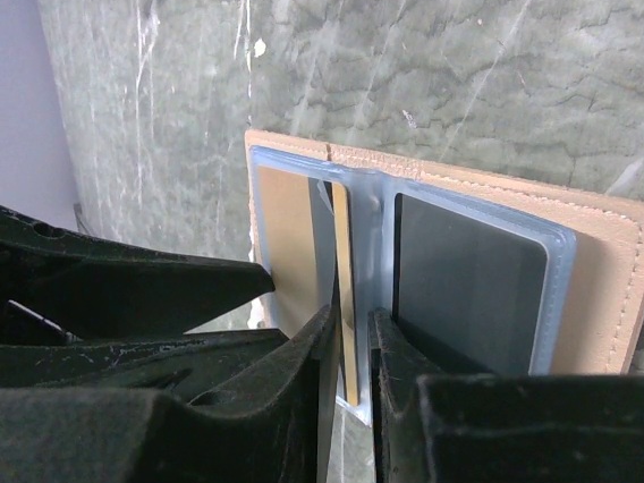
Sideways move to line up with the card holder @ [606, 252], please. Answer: 0.049 meters right
